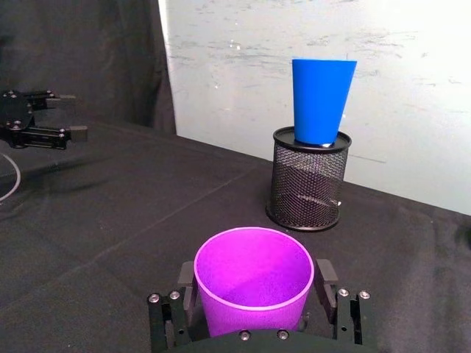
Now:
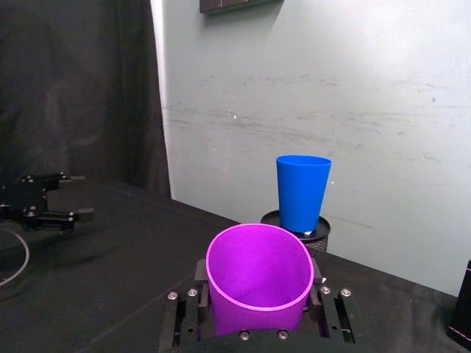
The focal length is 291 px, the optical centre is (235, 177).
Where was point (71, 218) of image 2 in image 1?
[61, 135]
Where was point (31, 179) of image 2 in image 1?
[13, 95]
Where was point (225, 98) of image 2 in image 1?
[227, 27]
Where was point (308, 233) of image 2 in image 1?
[327, 145]
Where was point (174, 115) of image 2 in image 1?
[172, 50]
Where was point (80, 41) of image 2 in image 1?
out of view
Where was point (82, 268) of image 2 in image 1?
[80, 194]
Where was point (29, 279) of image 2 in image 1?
[25, 204]
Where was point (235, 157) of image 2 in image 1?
[238, 93]
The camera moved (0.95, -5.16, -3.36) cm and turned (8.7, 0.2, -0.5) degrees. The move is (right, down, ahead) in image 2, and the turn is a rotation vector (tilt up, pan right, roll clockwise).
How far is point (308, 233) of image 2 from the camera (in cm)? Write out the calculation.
Match in image 1: (327, 145)
Lens distortion: small
Corrected for the turn = (327, 145) rotated by (-8.7, -0.2, 0.5) degrees = (326, 190)
Shift in y = 190 - 233 = -43 px
Pixels from centre = 190 - 177 = 13 px
Depth = (focal length * move down - pixels from centre * move ahead) / shift = (291 * (-5.16) - 13 * (-3.36)) / (-43) = (-1501.56 - (-43.68)) / (-43) = -1457.88 / (-43) = 33.9 cm
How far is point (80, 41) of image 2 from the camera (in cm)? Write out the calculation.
Match in image 1: out of view, so can't triangulate
Depth by eye ~ 79.7 cm
